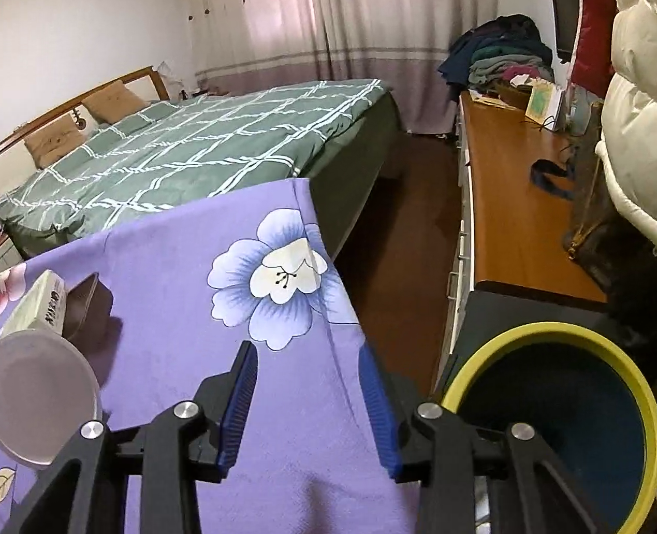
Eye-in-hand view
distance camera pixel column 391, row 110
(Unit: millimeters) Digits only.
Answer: 1722
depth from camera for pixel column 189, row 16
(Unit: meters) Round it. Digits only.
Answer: 2.29
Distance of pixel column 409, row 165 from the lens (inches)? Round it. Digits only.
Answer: 84
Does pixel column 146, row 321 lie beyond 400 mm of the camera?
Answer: No
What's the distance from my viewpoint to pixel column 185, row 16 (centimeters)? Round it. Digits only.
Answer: 229
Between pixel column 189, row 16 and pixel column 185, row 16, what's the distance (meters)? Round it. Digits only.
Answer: 0.05
